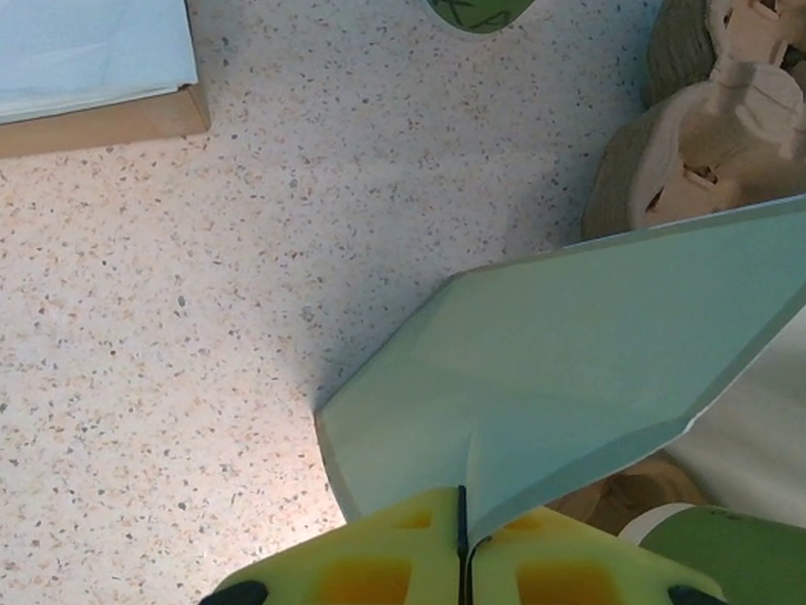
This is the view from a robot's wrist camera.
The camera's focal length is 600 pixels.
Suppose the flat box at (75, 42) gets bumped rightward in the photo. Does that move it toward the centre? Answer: yes
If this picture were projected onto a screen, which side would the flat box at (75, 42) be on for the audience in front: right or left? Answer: left
